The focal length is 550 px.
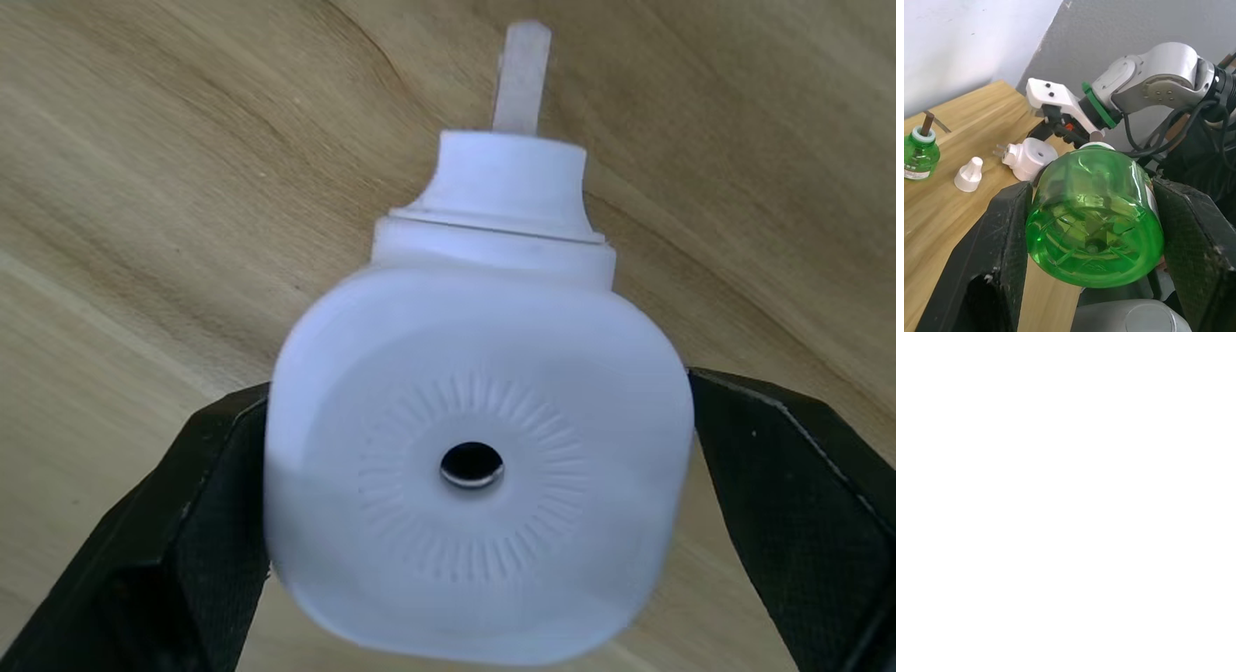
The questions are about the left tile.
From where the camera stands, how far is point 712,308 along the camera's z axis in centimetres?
11.5

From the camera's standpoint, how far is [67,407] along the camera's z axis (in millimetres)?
124

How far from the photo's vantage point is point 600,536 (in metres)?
0.08

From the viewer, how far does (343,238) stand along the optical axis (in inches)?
4.37

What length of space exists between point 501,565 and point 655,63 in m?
0.09

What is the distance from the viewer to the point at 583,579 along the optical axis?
0.255 feet

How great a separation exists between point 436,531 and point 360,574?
0.040ft

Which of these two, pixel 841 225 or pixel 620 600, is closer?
pixel 620 600

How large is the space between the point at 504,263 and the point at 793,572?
0.05 metres

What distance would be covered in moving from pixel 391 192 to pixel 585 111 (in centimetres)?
4.0

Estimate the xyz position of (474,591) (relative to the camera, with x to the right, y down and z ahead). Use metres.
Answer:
(0.003, 0.036, 0.077)

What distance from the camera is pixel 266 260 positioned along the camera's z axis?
0.11m

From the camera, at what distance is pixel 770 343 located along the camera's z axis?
11.6 centimetres

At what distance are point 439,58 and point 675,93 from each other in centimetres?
4.5

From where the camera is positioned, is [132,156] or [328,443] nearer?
[328,443]

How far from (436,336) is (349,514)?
0.03 metres

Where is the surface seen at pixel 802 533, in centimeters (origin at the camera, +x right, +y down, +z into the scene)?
(4.4, 2.4, 6.8)

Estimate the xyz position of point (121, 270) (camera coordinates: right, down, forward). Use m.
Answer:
(-0.069, -0.014, 0.115)

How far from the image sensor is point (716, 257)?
0.11 m

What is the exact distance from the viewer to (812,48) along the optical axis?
10.1cm

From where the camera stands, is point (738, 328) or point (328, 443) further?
point (738, 328)
